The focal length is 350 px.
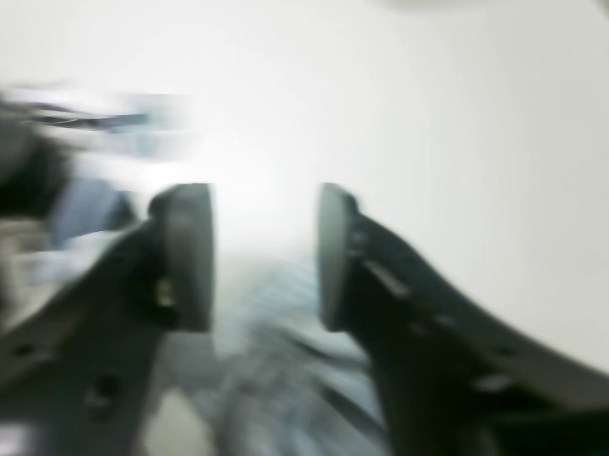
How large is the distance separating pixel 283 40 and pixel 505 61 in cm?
24.0

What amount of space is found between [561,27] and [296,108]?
12.93 inches

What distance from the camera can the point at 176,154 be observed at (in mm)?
293

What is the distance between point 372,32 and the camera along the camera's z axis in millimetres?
359

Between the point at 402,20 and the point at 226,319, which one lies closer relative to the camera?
the point at 226,319

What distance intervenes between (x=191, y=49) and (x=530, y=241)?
1.183 ft

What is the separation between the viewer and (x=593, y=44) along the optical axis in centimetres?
40.8

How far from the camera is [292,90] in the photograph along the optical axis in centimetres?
32.8

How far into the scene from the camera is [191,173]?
0.292 m

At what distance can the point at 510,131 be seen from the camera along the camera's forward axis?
0.357 meters

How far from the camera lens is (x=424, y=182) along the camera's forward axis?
0.328 m

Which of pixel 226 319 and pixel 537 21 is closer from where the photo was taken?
pixel 226 319

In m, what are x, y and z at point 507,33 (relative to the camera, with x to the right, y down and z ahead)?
(0.221, -0.213, 0.390)

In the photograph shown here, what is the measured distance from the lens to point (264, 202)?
298mm

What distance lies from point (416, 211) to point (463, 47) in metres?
0.195

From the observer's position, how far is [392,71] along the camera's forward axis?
352 millimetres

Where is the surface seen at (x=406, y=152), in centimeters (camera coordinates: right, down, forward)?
(9.5, -7.0, 33.2)

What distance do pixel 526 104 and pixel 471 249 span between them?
17.3 centimetres

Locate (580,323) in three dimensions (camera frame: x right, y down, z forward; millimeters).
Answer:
(245, 85, 322)

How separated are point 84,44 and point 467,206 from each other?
376 millimetres
